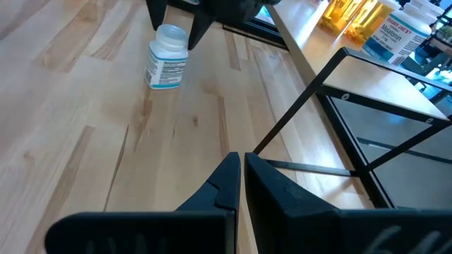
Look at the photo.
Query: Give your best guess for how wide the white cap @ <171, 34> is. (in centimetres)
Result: 3.8
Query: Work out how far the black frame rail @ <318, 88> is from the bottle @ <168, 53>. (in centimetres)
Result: 19.2
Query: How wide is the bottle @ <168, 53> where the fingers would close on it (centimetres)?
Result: 5.0
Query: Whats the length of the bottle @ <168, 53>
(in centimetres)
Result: 9.0
